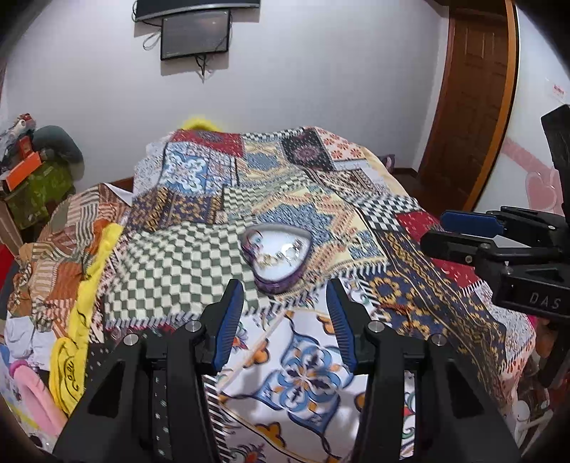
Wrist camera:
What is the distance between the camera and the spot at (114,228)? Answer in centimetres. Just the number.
40.9
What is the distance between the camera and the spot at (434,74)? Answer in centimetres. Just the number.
130.8
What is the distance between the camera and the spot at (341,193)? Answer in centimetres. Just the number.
45.7
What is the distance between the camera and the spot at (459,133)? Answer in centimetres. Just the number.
132.6
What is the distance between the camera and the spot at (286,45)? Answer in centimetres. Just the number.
100.3
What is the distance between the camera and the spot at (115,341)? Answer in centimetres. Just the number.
20.4
